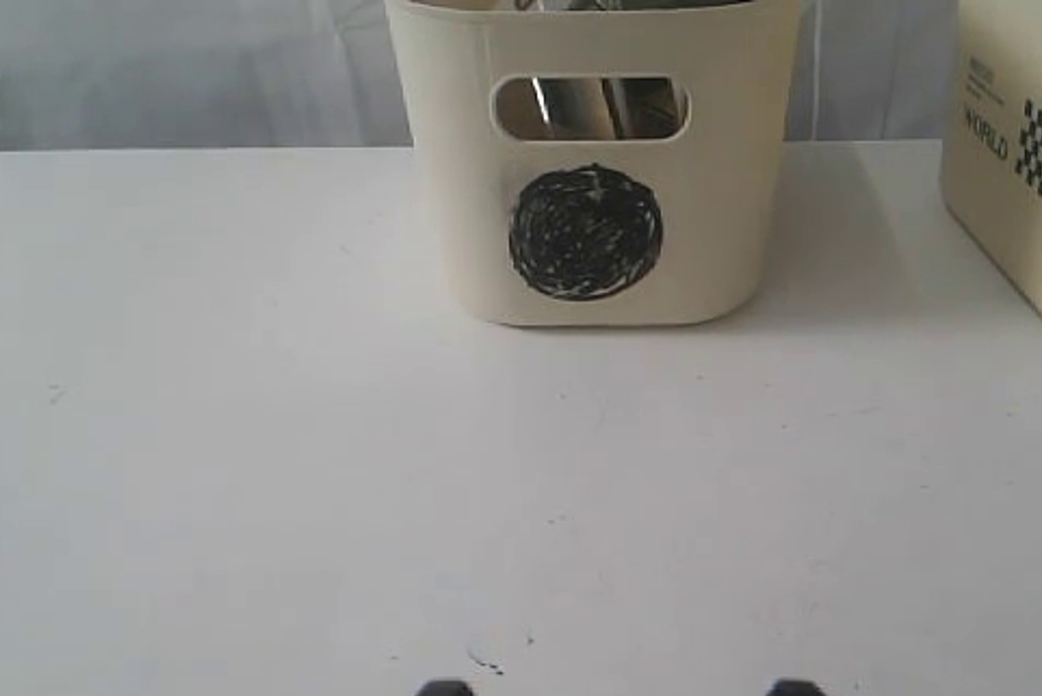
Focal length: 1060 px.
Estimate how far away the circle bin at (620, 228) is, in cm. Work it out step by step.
Actual size ≈ 15.6 cm
Edge pixels: (417, 162), (778, 162)
Size in pixels = 778 - 417 = 361 px
Distance from the camera = focal length × actual size / size in pixels = 1060 × 15.6 / 361 = 45.8 cm
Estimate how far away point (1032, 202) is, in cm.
48.3
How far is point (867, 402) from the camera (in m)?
0.448
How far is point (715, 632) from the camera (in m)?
0.342
